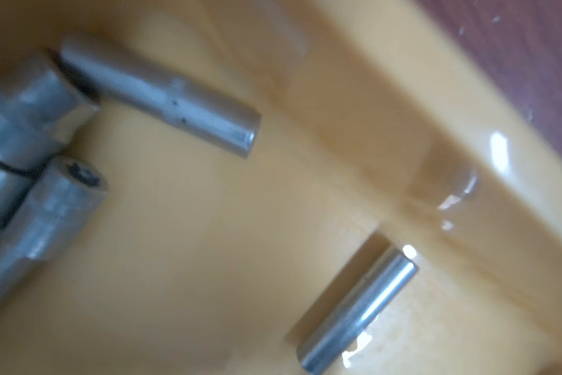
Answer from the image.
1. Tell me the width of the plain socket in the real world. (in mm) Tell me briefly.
I'd put it at 12 mm.
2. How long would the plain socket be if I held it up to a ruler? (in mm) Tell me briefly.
It's 51 mm long.
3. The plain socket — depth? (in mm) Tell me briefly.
Around 103 mm.
